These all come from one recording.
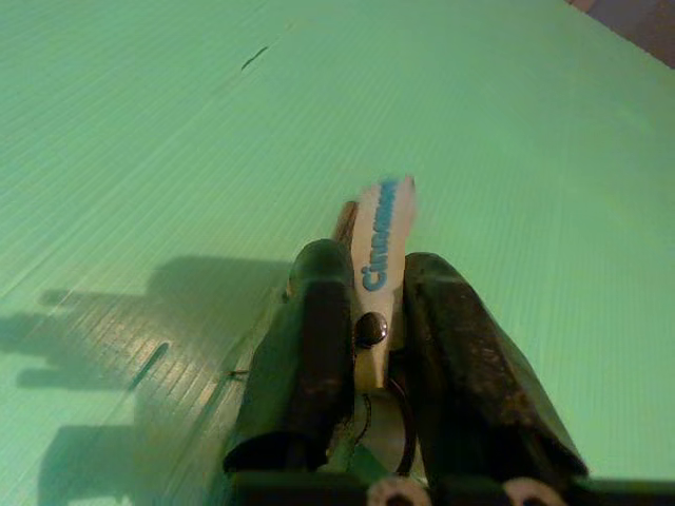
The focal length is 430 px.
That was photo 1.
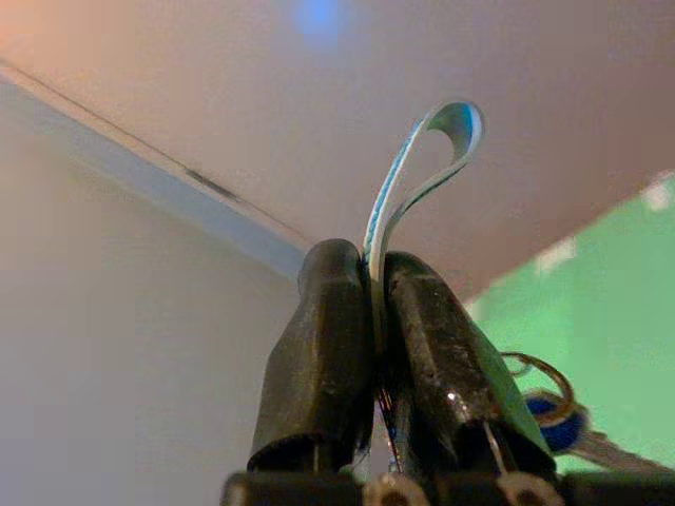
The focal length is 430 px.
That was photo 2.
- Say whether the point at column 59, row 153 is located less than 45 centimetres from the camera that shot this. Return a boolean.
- False
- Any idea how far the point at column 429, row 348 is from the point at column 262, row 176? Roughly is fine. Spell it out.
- Eighty-five centimetres.
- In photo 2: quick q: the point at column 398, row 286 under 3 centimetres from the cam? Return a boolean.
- False
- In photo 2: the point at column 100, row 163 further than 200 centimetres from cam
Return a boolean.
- False
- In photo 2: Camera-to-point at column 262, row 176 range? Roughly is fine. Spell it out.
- Eighty-eight centimetres.
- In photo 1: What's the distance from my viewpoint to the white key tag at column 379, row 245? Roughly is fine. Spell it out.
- Ten centimetres.
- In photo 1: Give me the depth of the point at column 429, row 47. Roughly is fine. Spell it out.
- Twenty-two centimetres.
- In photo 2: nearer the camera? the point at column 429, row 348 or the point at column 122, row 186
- The point at column 429, row 348.
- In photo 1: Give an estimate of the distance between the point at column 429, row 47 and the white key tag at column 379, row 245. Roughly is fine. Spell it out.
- Fifteen centimetres.
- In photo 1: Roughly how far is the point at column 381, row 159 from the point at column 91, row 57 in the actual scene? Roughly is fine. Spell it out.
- Ten centimetres.
